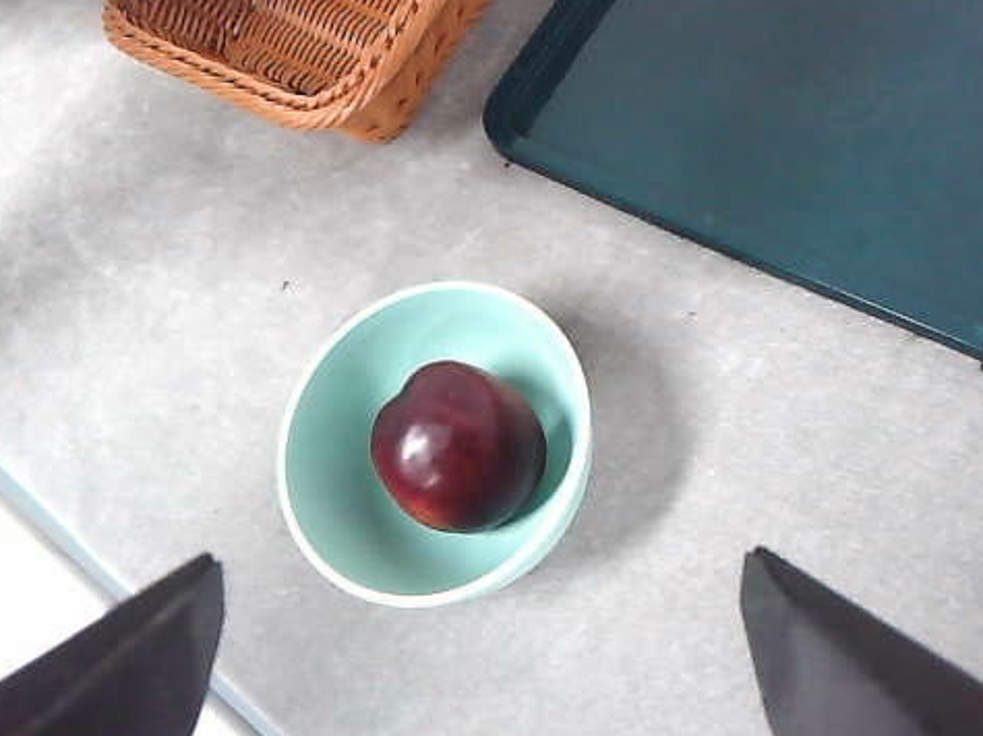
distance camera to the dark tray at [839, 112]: 381 mm.
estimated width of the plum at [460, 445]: 65 mm.
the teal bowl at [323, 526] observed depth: 343 mm.
